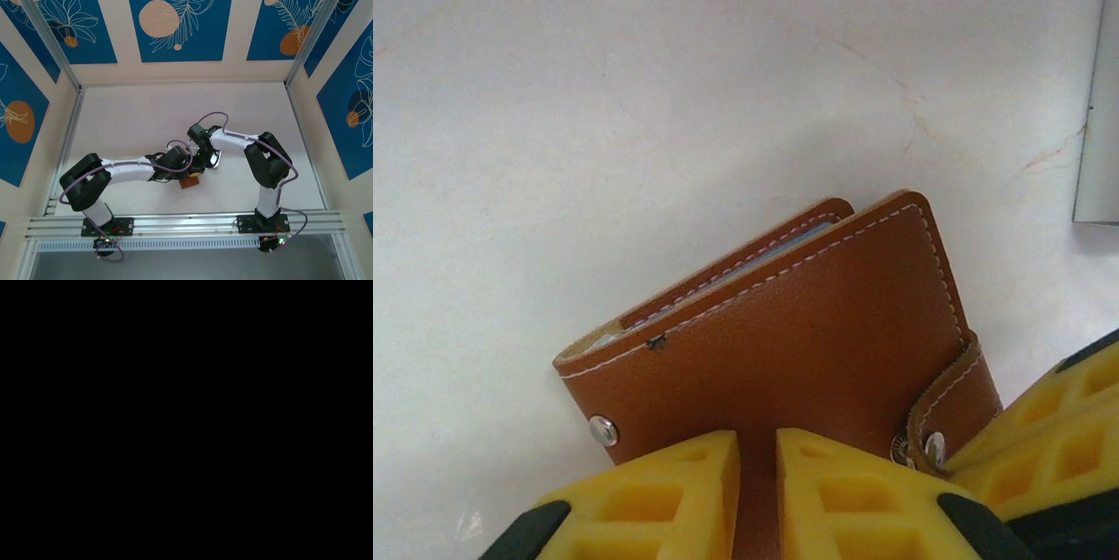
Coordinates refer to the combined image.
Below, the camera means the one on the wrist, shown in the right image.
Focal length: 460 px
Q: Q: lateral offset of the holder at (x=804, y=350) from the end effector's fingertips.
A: Right by 10mm
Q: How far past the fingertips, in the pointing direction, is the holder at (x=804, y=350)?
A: 9mm
